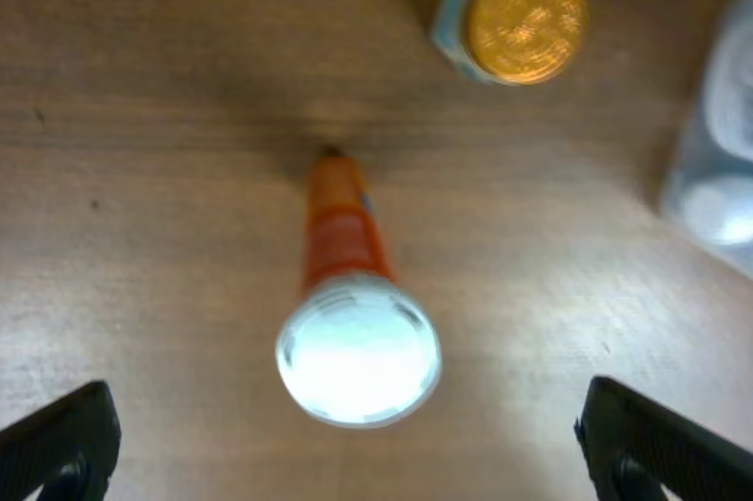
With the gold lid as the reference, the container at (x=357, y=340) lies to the left in the picture.
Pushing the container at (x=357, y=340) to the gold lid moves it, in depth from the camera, farther
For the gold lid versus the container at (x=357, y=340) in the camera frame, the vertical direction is up.
